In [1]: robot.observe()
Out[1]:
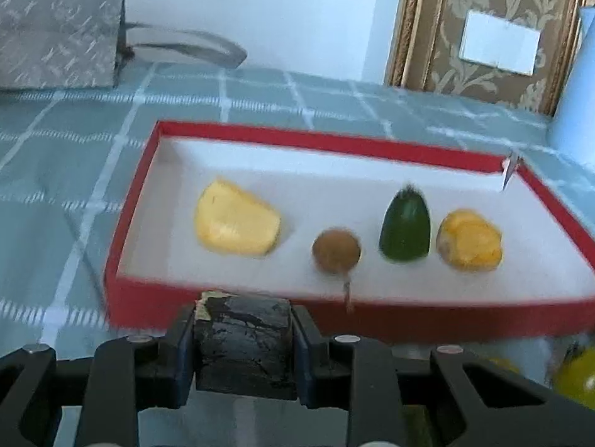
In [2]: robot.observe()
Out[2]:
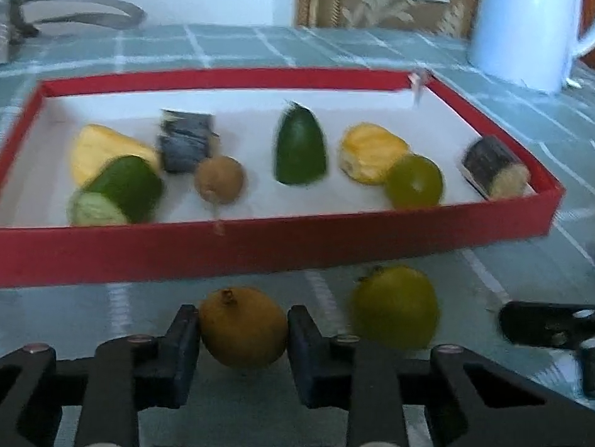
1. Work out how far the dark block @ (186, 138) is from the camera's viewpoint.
10 inches
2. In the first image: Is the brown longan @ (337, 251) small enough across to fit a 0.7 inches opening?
no
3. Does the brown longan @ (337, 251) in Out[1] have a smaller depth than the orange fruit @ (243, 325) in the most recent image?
no
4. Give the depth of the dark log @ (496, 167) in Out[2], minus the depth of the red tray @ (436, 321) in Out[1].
2 inches
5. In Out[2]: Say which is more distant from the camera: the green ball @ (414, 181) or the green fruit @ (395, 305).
the green ball
